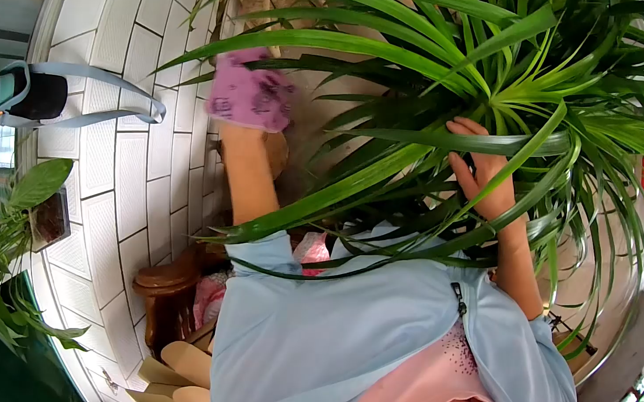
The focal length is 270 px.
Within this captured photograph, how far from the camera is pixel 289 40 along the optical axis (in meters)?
0.211

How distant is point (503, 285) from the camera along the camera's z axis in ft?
1.042

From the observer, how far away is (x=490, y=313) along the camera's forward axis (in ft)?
0.724

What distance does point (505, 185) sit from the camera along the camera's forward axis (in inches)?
11.72

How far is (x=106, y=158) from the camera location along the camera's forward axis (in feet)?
1.535

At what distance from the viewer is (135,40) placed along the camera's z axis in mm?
461

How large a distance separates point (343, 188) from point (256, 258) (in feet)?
0.482

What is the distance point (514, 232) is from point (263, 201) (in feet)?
1.136

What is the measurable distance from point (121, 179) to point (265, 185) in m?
0.453

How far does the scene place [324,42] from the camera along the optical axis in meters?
0.217

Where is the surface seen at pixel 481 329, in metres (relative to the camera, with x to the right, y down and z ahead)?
(0.156, 0.120, 0.206)

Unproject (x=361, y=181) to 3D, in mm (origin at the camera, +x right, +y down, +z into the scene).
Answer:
(44, -22, 299)

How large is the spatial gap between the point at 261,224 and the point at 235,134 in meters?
0.120

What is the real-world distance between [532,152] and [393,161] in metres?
0.167

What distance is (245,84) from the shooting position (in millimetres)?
312

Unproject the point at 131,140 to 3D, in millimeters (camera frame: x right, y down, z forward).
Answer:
(-482, -161, 560)

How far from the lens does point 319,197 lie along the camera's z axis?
296mm
